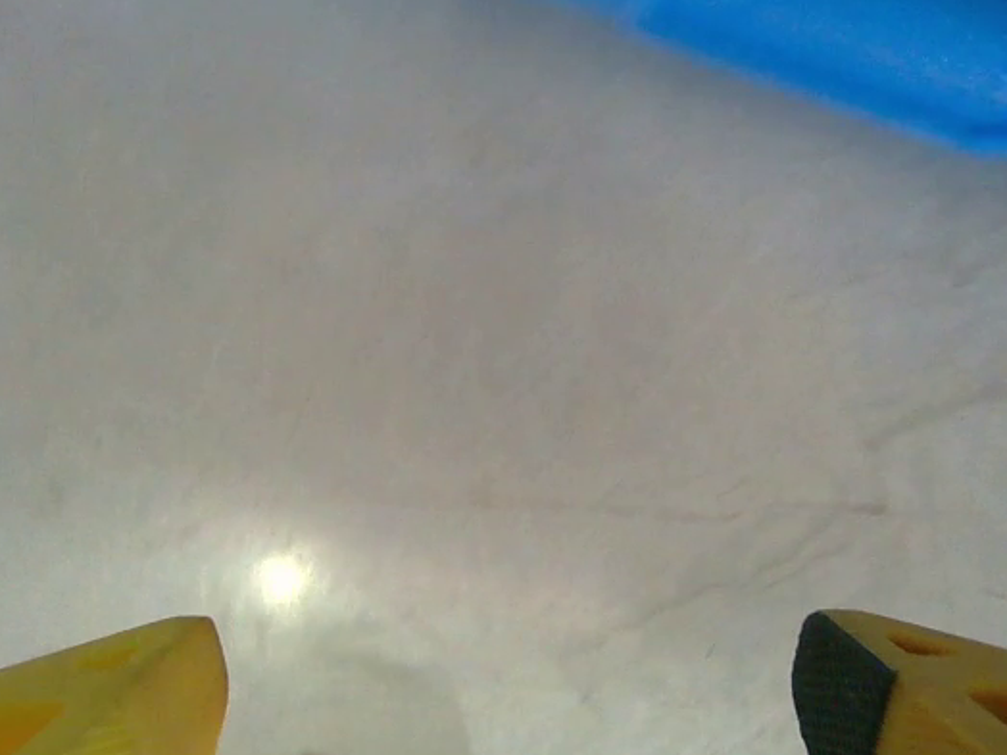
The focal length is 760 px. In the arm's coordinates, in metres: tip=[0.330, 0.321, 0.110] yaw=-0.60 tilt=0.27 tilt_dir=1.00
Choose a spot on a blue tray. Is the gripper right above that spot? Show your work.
Blue tray: pixel (965, 24)
Spot straight below the gripper: (511, 443)
Error right in the image: about 0.067 m
Error up in the image: about 0.080 m
Image right, in the arm's axes = (cos(yaw), sin(yaw)) = (cos(-0.60), sin(-0.60)) = (0.825, -0.565)
Image up, in the arm's axes = (-sin(yaw), cos(yaw)) = (0.565, 0.825)
Move = error right * image right + error up * image up = 0.067 * (0.825, -0.565) + 0.080 * (0.565, 0.825) = (0.100, 0.028) m
Target = tip + move = (0.330, 0.321) + (0.100, 0.028) = (0.430, 0.349) m
Length of the move = sqrt(0.100^2 + 0.028^2) = 0.104 m
Lined up (within 0.02 m)? 0.104 >= 0.02, so no
